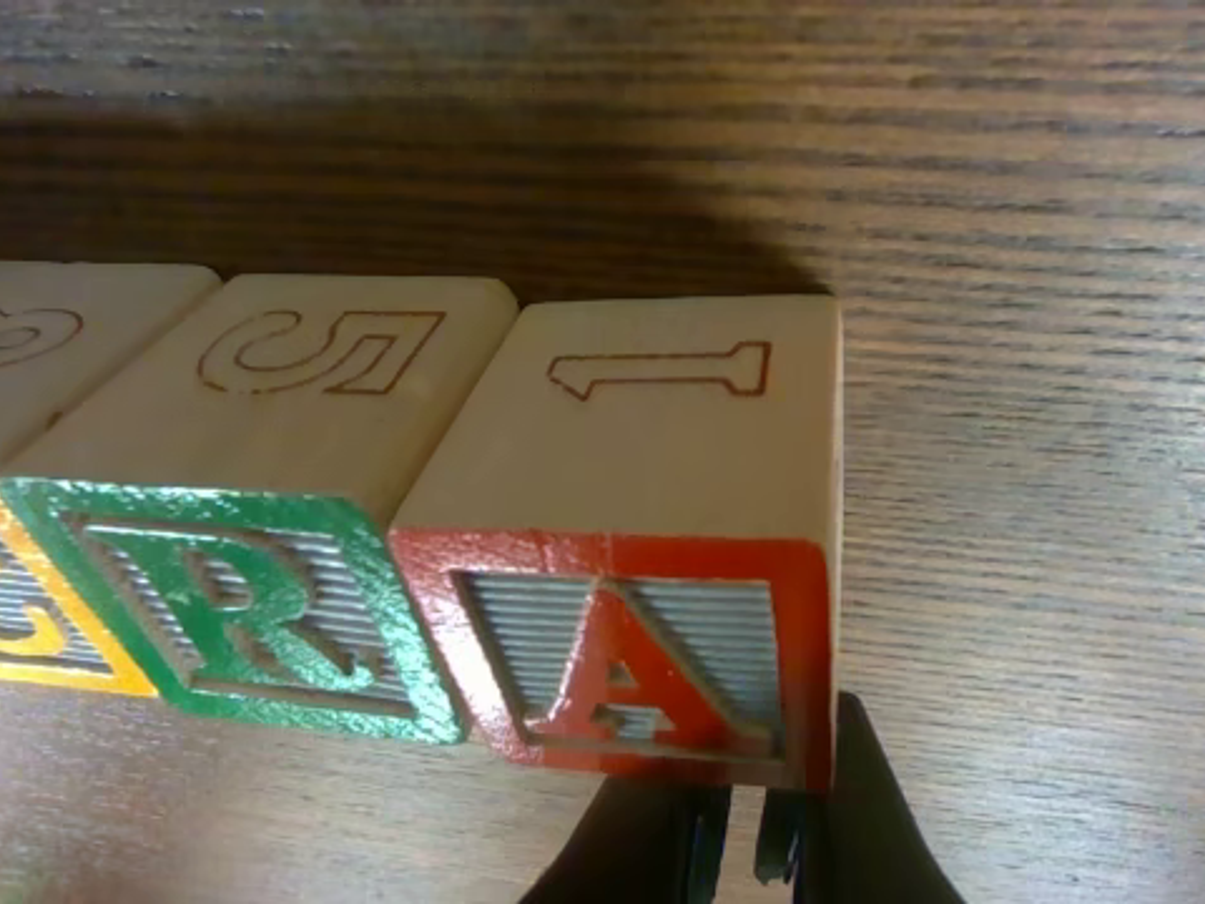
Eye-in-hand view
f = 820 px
The real width of the block at pixel <613, 538> is roughly 30 mm.
The z-distance from the camera to the cube at pixel <21, 330> is 73 mm.
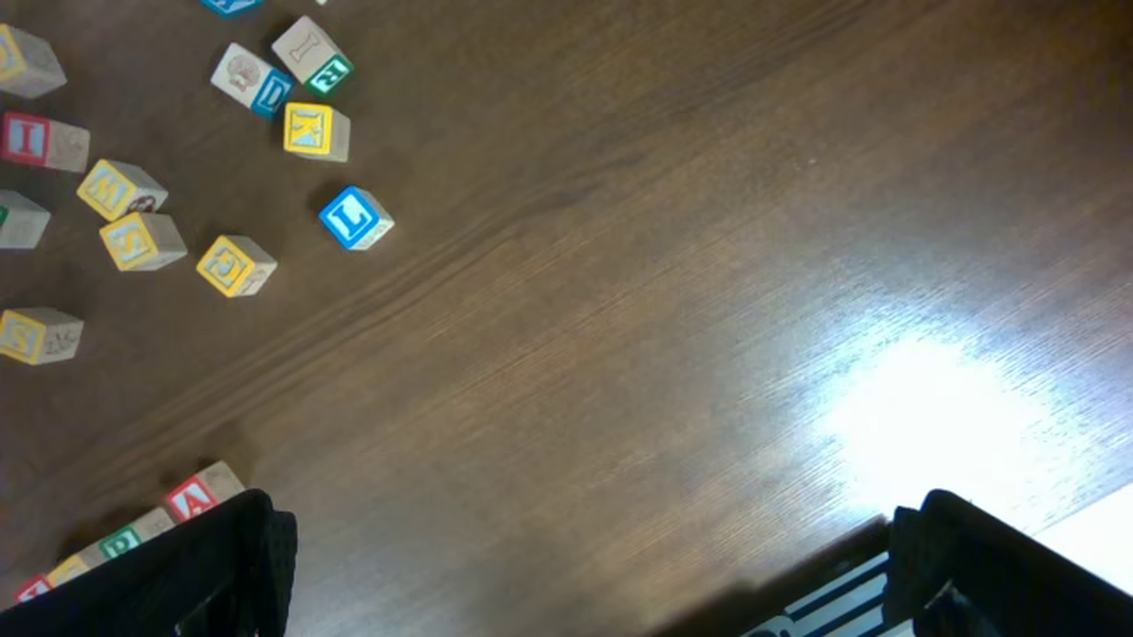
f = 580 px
The real width of the yellow block at pixel <108, 188> is roughly 33 mm.
The z-distance from the camera to the cube at pixel <316, 62> is 372 mm.
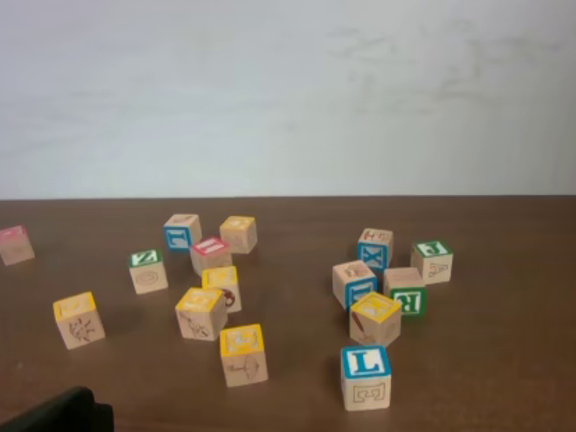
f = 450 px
The z-distance from the camera to the yellow block at pixel <238, 339> is 332 mm.
